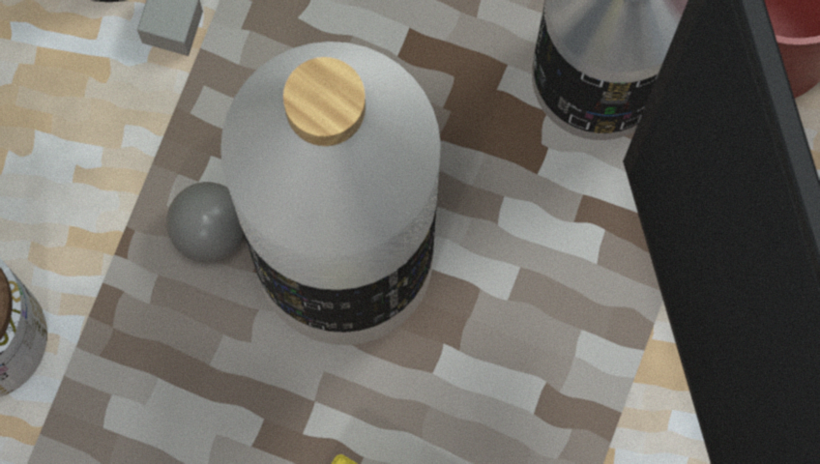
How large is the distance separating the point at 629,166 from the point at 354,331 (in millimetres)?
169

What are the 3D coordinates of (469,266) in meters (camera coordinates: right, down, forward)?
(0.030, 0.017, 1.148)

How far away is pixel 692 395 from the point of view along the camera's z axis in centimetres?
100.3

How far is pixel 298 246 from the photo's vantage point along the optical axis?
0.91 m

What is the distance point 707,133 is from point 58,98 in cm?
45.0

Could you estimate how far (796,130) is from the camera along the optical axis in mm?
709

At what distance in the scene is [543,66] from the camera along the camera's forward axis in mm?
1106

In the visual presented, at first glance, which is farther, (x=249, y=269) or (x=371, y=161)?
(x=249, y=269)

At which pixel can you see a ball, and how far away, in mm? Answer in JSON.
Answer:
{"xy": [204, 222], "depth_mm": 1112}

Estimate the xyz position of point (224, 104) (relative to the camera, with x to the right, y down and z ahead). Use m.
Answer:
(-0.094, -0.064, 1.164)

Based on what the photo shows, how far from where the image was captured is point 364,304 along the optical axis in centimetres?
103.5

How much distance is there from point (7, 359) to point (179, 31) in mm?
192

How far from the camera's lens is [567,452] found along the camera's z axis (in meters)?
1.13

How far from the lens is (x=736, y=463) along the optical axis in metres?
0.93

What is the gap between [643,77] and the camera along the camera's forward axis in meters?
1.05

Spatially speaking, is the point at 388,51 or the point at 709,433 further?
the point at 388,51

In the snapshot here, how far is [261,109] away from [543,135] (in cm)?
29.9
